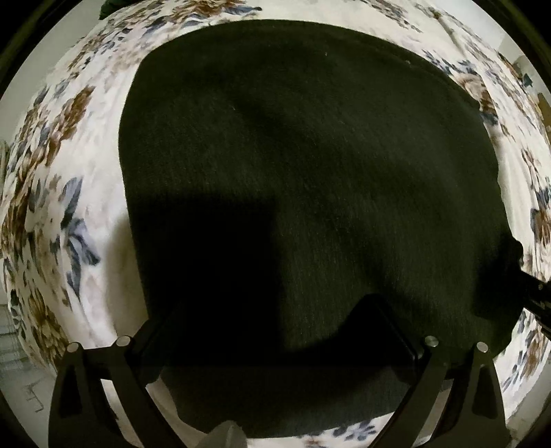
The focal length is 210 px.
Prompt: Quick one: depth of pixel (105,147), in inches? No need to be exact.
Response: approximately 5 inches

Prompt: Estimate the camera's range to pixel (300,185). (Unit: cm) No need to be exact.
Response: approximately 11 centimetres

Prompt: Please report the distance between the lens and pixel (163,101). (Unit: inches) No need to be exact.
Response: approximately 4 inches

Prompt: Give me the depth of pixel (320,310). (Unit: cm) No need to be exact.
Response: approximately 10 centimetres

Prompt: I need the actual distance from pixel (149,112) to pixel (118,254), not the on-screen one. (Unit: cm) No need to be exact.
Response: approximately 10 centimetres

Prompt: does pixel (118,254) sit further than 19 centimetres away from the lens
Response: no

